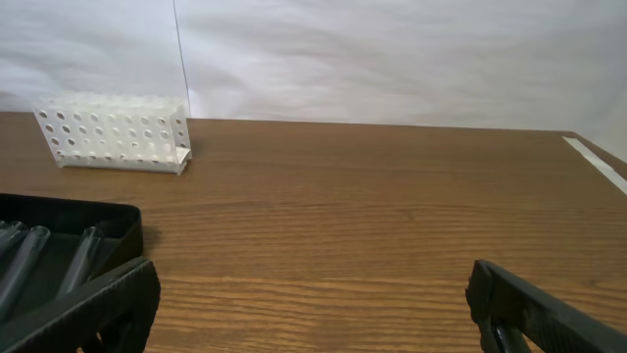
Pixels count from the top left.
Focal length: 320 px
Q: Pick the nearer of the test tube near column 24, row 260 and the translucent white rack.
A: the test tube
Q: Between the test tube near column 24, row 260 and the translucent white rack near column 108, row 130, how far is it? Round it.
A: 8 inches
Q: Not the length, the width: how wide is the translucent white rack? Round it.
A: 4 inches
